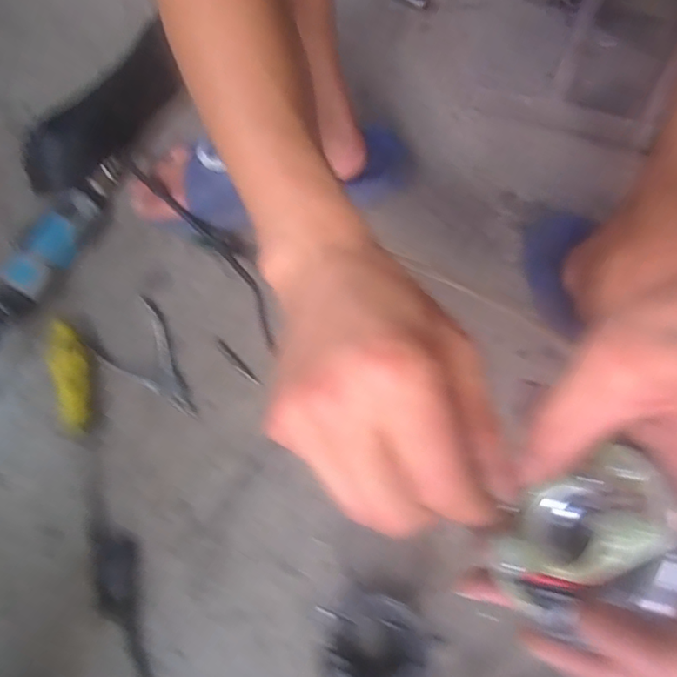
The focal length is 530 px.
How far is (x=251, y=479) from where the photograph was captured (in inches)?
18.34

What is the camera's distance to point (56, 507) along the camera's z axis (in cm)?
46.0

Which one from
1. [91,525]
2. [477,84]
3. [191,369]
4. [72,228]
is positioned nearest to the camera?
[91,525]

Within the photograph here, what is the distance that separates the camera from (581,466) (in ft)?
0.636

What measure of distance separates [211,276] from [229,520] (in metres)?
0.243

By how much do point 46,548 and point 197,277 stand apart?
0.279m

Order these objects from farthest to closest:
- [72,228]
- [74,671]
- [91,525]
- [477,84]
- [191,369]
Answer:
[477,84], [72,228], [191,369], [91,525], [74,671]

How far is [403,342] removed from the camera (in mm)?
187

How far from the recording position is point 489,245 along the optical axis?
55.3 centimetres

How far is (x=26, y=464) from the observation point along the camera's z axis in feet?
1.597

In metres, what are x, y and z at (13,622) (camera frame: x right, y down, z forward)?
(-0.257, 0.225, 0.423)

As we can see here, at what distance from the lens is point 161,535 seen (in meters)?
0.450

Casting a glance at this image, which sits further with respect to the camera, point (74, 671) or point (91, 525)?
point (91, 525)

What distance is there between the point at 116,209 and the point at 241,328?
20.5 centimetres

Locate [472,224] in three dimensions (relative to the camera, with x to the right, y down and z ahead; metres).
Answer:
(0.143, -0.122, 0.571)

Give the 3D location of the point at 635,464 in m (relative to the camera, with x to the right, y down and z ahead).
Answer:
(0.101, 0.043, 0.181)

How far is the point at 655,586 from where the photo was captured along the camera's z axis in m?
0.163

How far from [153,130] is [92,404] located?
1.085 feet

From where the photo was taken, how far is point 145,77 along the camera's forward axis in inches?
24.24

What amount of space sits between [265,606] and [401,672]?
0.413 ft

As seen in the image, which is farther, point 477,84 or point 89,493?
point 477,84

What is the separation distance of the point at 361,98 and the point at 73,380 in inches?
17.10

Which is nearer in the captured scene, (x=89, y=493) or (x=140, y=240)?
(x=89, y=493)
